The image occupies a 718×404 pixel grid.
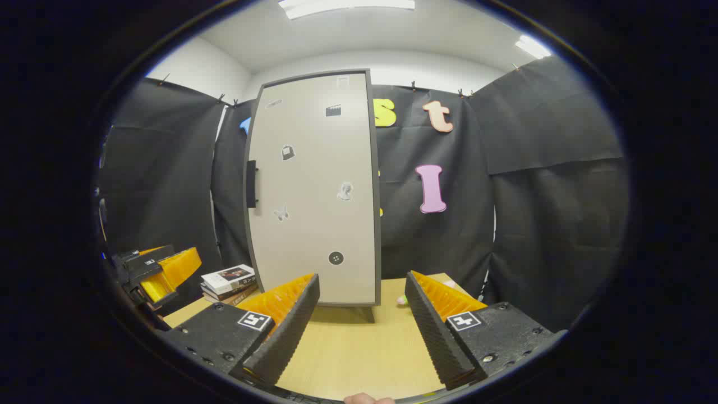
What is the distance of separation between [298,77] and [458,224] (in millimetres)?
1118

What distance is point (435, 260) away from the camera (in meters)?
0.973

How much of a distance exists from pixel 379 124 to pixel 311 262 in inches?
37.26

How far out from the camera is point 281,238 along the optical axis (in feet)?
1.461

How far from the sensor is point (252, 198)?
439mm

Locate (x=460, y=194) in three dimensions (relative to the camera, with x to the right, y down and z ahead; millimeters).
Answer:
(592, -78, 939)

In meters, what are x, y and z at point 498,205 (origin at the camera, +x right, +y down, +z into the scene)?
(0.823, -0.004, 0.837)

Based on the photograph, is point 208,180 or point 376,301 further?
point 208,180

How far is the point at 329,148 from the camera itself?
1.453 ft

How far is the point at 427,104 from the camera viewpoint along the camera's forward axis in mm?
960

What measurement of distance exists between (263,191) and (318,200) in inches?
6.55

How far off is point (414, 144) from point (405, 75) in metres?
0.720

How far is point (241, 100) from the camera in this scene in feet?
4.044

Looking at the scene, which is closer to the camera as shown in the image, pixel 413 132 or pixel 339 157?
pixel 339 157

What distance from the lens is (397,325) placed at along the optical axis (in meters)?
0.456

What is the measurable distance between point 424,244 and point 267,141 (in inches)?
37.56

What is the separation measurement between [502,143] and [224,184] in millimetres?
1734

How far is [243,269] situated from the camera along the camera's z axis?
684mm

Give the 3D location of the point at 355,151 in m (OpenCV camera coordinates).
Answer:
(-0.010, -0.158, 0.443)

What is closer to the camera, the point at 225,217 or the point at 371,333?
the point at 371,333

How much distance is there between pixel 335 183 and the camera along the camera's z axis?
0.446 metres
